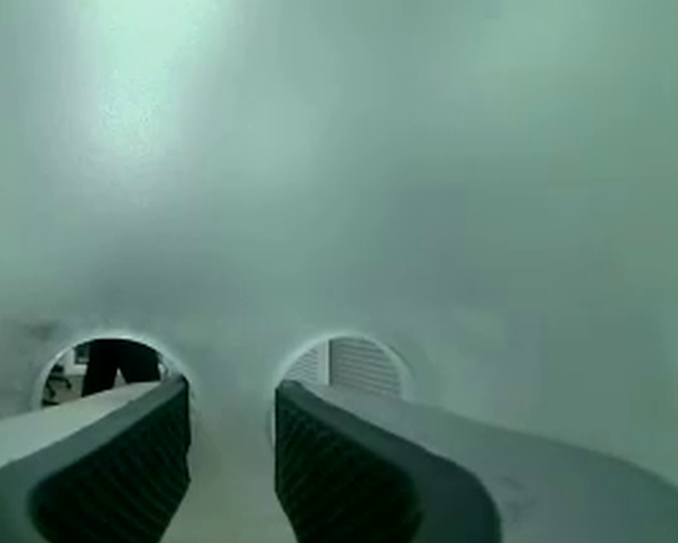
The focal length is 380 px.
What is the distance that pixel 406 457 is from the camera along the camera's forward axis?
7.7 cm

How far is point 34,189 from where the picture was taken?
0.090 meters

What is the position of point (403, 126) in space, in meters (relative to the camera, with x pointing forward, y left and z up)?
(0.129, -0.024, 0.049)

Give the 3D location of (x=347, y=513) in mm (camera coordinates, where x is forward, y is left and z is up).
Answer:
(87, -4, -56)

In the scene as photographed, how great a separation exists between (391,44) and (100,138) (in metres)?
0.105

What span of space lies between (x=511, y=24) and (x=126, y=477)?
19.9 cm

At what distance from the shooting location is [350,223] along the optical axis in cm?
12.5

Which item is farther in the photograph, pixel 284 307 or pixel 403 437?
pixel 284 307

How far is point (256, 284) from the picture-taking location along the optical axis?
0.117 m

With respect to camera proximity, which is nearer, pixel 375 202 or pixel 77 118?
pixel 77 118

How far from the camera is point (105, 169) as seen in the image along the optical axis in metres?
0.098

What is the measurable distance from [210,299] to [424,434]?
0.068 m

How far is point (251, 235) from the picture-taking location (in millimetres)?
115

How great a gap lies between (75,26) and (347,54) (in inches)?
3.70

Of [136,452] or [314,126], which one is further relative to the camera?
[314,126]

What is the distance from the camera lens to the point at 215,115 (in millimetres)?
108

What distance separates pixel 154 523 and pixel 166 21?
154 millimetres

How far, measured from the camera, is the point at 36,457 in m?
0.057

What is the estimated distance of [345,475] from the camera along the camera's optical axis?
87mm

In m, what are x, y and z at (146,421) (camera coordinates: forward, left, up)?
(0.085, 0.044, -0.039)

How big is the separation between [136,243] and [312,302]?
57 mm
